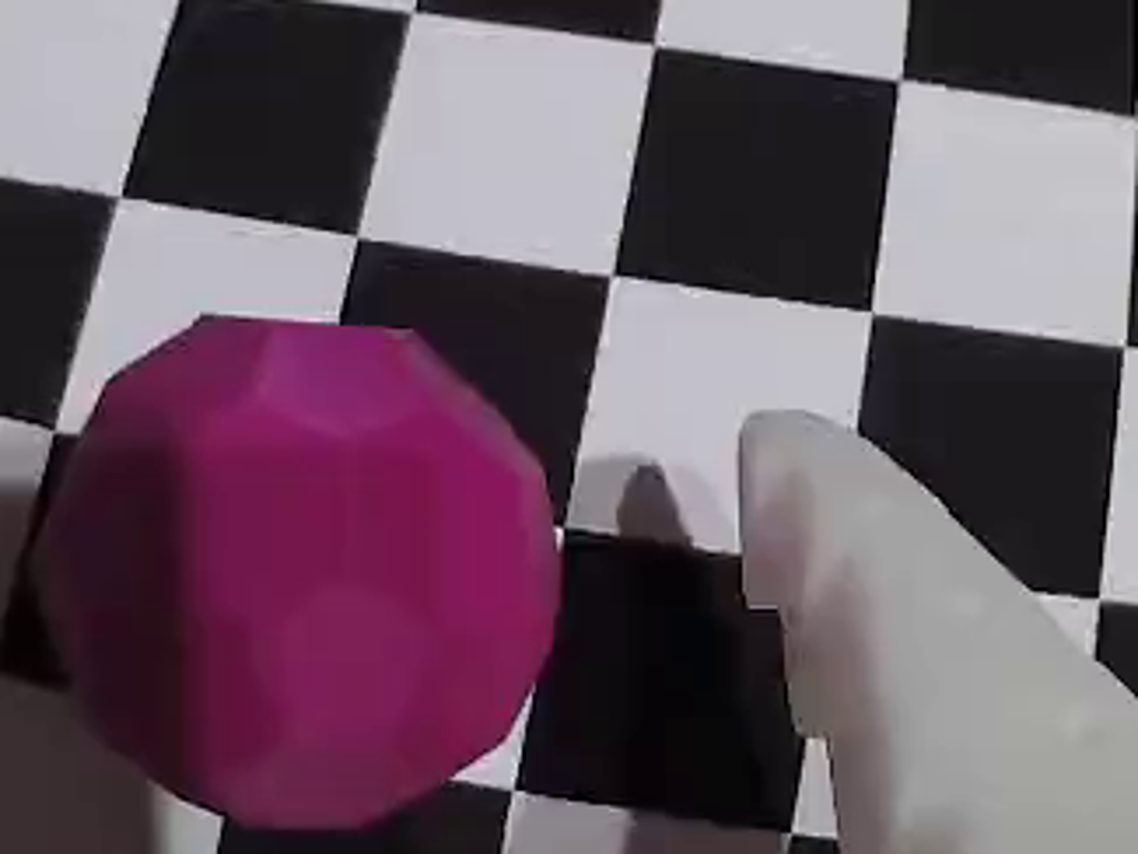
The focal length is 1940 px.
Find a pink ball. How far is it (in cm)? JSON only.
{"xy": [295, 551], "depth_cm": 10.7}
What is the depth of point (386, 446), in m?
0.111
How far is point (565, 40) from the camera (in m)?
0.156
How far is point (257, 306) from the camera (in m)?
0.147
